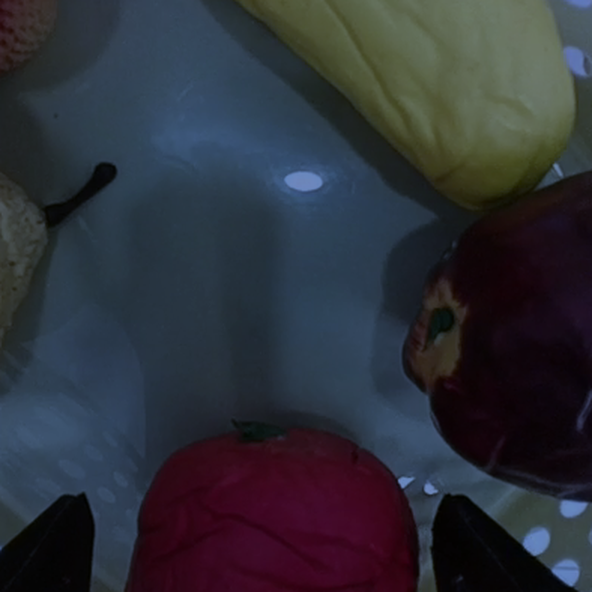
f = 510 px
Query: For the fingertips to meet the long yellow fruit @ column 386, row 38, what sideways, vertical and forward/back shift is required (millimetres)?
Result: Right: 22 millimeters, up: 88 millimeters, forward: 31 millimeters.
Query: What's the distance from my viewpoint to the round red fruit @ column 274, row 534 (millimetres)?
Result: 75 millimeters.
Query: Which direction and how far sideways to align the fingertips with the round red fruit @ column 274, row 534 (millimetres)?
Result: Right: 2 millimeters.
